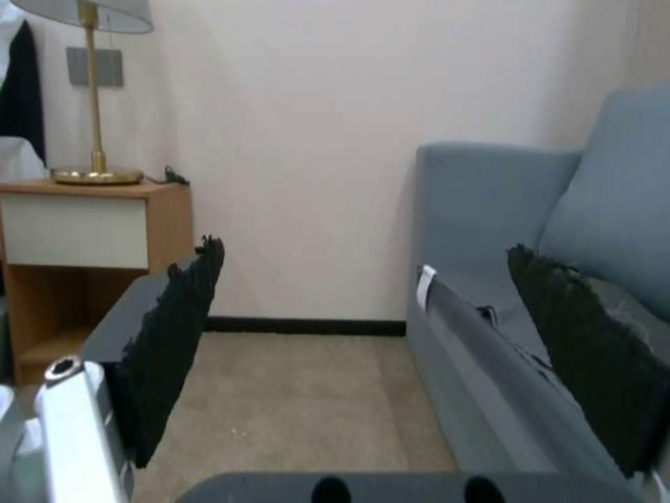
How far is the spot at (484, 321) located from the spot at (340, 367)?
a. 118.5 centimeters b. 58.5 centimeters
b
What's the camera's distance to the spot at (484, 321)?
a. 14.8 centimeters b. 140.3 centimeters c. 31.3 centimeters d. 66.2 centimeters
d
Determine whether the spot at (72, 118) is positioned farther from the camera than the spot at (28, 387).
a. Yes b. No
a
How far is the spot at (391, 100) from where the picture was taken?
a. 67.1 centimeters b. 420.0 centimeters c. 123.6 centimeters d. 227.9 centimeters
c
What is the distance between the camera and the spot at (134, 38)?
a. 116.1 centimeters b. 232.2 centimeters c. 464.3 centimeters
a
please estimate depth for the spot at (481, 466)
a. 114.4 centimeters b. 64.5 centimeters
b
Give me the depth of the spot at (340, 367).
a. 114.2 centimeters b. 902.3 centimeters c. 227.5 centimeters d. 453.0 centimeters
a
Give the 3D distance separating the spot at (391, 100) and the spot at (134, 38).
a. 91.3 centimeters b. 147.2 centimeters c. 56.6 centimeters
a
